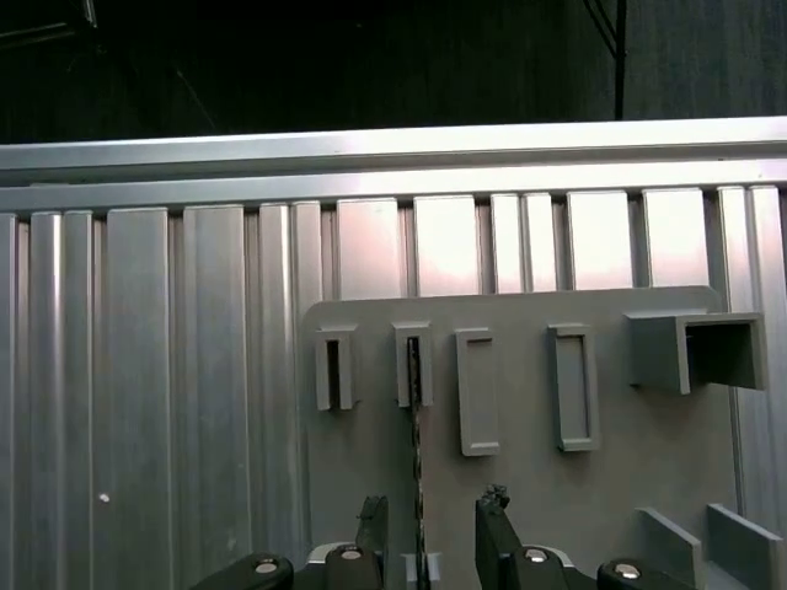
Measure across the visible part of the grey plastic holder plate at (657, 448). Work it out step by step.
Physical span ≈ 21.1 cm
Edges: (307, 449), (731, 430)
Span in pixels = √((731 - 307)² + (449 - 430)²) = 424 px
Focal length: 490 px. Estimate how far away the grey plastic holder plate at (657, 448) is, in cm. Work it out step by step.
Distance from the camera = focal length · physical span / span in pixels = 490 · 21.1 / 424 = 24.4 cm
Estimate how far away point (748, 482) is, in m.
0.24
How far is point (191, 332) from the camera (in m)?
0.25
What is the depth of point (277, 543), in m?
0.24
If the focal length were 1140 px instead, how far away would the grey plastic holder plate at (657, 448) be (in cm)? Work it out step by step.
Distance from the camera = focal length · physical span / span in pixels = 1140 · 21.1 / 424 = 56.7 cm
